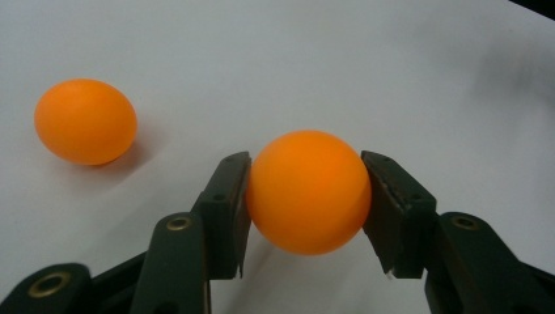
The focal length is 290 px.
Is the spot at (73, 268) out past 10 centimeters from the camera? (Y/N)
N.

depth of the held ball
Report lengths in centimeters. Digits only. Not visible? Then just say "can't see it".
6.9

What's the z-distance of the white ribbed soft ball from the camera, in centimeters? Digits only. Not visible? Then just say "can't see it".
can't see it

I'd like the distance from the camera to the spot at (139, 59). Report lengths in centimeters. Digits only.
19.1

